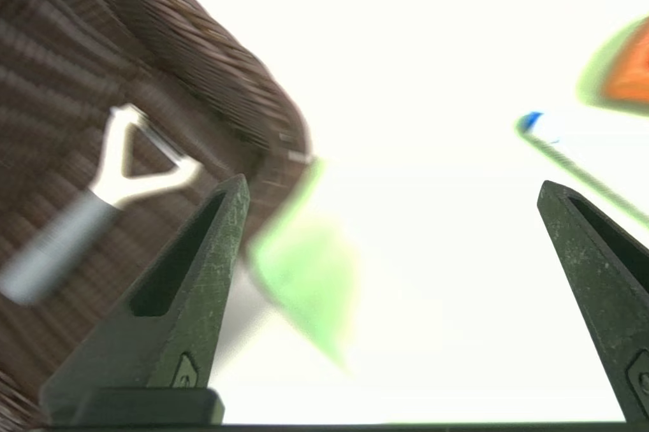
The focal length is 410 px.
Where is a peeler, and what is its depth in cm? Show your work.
Pixel: (36, 270)
Endpoints: (13, 301), (160, 134)
Apparent size = √((160 - 13)² + (301 - 134)²) = 222 px
Actual size ≈ 14.0 cm
Depth = focal length × actual size / apparent size = 410 × 14.0 / 222 = 25.9 cm
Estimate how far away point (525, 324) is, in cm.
25.0
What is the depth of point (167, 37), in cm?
21.9
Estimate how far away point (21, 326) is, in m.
0.283
